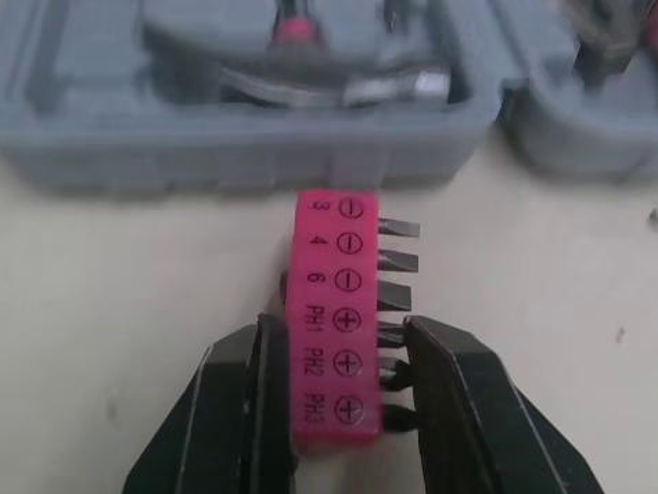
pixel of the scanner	Not in this picture
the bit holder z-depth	9.7 centimeters
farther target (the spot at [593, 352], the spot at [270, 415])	The spot at [593, 352]
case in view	True
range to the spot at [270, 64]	13.7 centimeters
